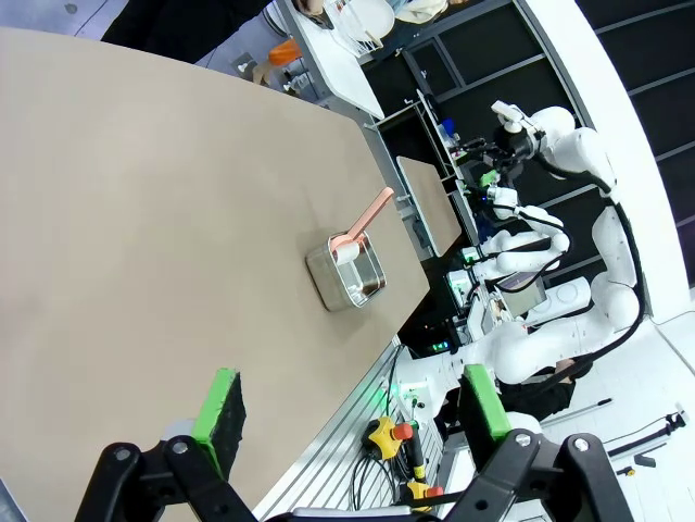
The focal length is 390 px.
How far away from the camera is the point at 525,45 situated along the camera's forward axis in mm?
3364

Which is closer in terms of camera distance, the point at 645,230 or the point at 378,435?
the point at 378,435

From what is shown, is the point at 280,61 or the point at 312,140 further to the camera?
the point at 280,61

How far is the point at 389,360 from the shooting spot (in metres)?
1.138

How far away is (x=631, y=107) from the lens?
3.069 metres

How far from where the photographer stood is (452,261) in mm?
2227

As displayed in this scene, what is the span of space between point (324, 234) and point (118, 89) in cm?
44.2

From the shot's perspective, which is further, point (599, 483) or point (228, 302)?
point (228, 302)

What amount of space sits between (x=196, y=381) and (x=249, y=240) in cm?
22.3

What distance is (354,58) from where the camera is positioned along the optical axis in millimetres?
1642

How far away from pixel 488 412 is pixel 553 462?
0.027m

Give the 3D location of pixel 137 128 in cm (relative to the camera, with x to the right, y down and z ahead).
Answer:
(-25.3, -16.7, 41.0)

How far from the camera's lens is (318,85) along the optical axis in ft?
3.973

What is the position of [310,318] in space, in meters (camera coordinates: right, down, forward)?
(-0.056, 0.077, 0.595)

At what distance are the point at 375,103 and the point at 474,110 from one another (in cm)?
262.3

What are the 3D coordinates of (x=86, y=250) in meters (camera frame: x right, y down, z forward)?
(-0.241, -0.015, 0.310)

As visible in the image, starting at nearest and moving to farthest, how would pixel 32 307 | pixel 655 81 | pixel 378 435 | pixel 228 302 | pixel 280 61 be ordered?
pixel 32 307 < pixel 228 302 < pixel 378 435 < pixel 280 61 < pixel 655 81

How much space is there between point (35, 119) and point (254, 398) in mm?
392

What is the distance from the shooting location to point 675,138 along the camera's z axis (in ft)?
9.740

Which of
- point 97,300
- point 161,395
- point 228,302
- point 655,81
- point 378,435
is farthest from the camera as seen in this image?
point 655,81

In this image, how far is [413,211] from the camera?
83.17 inches

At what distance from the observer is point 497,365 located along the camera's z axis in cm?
96.1

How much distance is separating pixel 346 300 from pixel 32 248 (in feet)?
1.477
